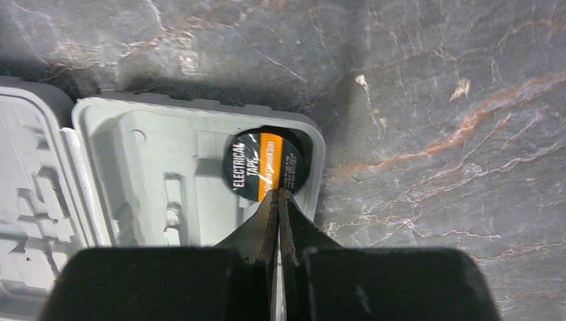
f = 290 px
Q1. Work out how far the surface at (x=37, y=255) is from the surface at (x=542, y=97). Report lengths in metres. Digits only.
A1. 0.310

Q2. Say how much deeper the surface at (x=51, y=220) sits than the surface at (x=542, y=97). Report lengths in metres. Digits only.
A2. 0.051

Q3. Say the depth of the surface at (x=221, y=22). Report lengths in metres. Digits only.
A3. 0.131

Q4. What's the distance to the surface at (x=484, y=229) from the camera position in metres? Digits only.
A4. 0.177

